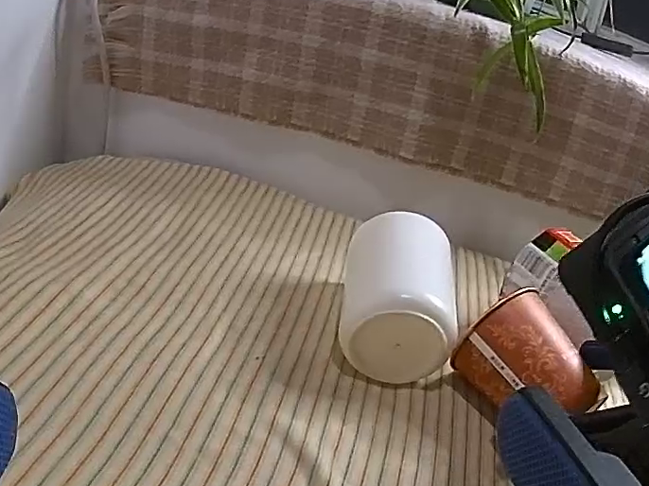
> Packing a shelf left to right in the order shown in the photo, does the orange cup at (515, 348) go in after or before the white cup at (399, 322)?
after
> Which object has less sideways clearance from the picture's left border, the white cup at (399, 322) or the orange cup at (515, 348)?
the white cup
